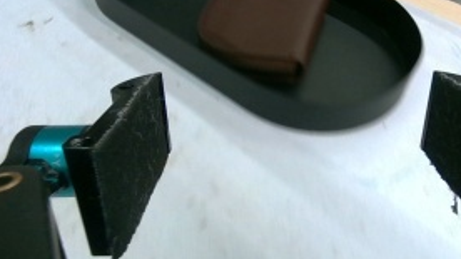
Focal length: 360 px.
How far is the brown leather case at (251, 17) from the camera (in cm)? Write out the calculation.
Real size ~ 8.4 cm
Edge pixels: (208, 3), (316, 39)
Apparent size = sqrt((316 - 208)**2 + (39 - 3)**2) = 114 px
Distance = focal length * real size / apparent size = 360 * 8.4 / 114 = 26.5 cm
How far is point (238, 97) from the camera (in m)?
0.24
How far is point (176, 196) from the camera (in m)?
0.20
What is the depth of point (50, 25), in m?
0.28
